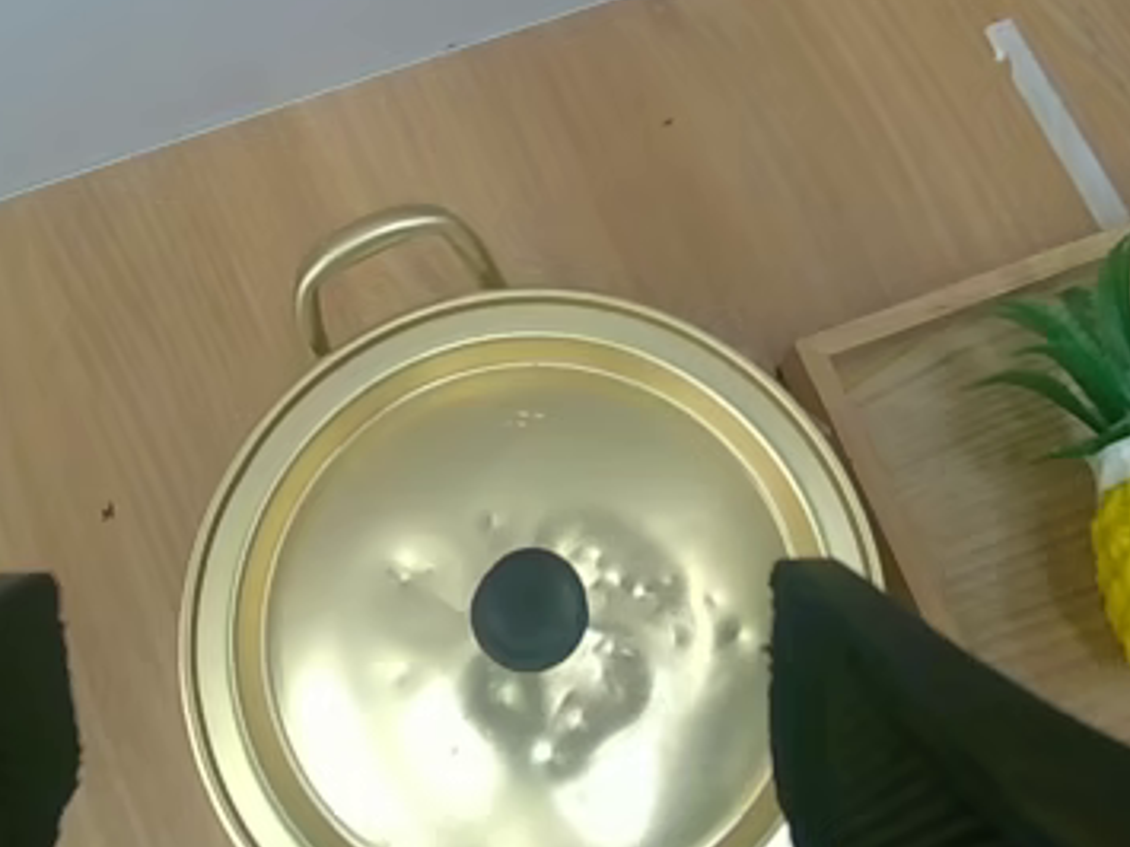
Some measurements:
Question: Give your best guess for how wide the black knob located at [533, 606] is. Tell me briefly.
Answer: For the black knob located at [533, 606], the width is 2.7 centimetres.

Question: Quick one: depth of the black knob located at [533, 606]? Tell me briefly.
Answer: Looking through the camera, the black knob located at [533, 606] is about 27.8 centimetres away.

